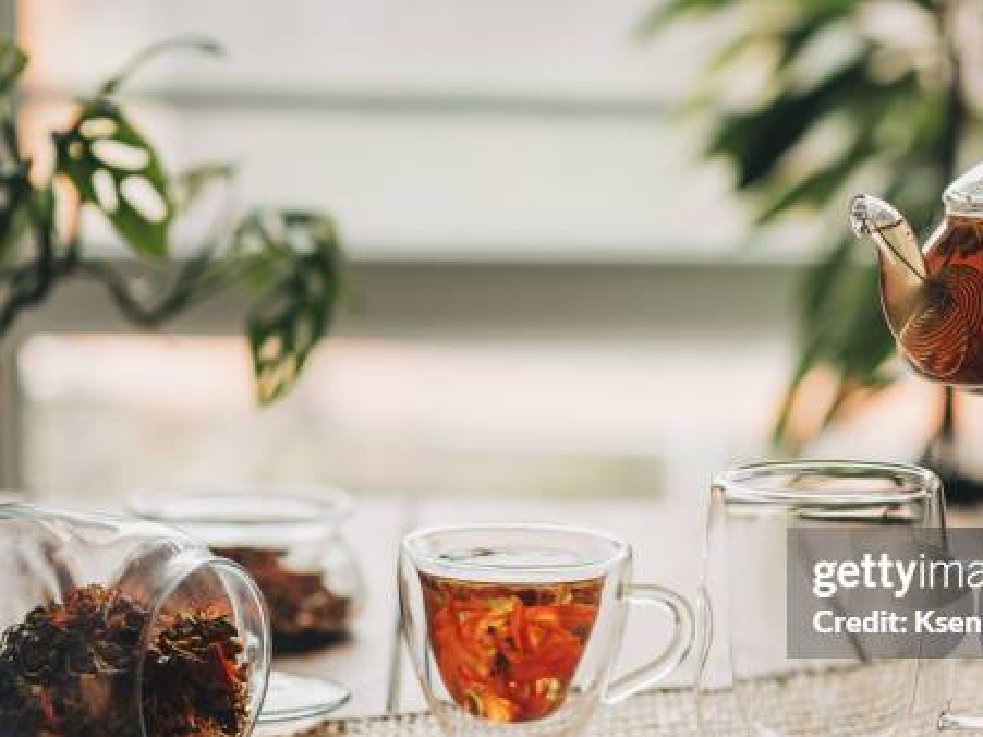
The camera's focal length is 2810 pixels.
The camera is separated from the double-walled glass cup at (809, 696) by 1.12 m.
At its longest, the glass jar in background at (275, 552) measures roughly 0.12 m.
